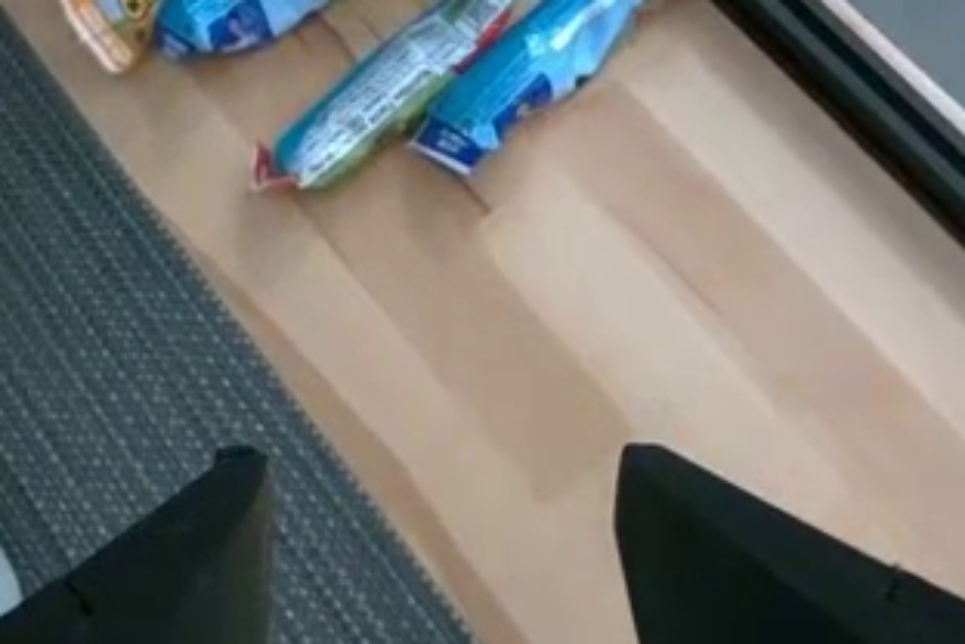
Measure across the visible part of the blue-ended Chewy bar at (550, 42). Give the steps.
Actual span ~ 3.2 cm
Edge pixels: (526, 16), (585, 80)
Apparent span = sqrt((585 - 526)**2 + (80 - 16)**2) = 87 px
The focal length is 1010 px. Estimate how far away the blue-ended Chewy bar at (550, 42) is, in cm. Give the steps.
Distance from the camera = focal length * actual span / apparent span = 1010 * 3.2 / 87 = 37.1 cm
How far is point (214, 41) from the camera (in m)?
0.386
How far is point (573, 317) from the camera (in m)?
0.366
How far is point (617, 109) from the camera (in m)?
0.390
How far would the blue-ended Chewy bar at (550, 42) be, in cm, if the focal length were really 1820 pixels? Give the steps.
Distance from the camera = focal length * actual span / apparent span = 1820 * 3.2 / 87 = 66.9 cm
